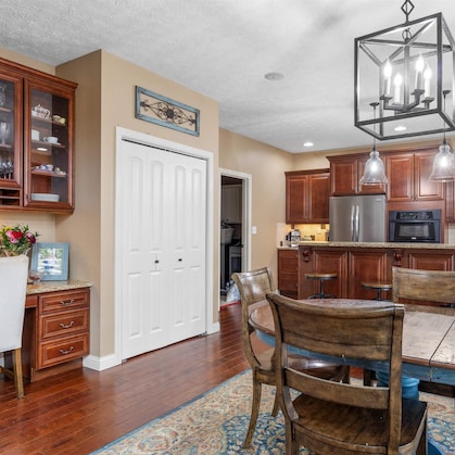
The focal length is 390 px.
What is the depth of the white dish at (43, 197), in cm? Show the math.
Opposite edges: (30, 196), (59, 198)
Actual span ≈ 24.0 cm
Span in the image = √((59 − 30)² + (198 − 196)²) = 29 px
Distance = focal length × actual span ÷ span in the image = 390 × 24.0 ÷ 29 = 322.8 cm
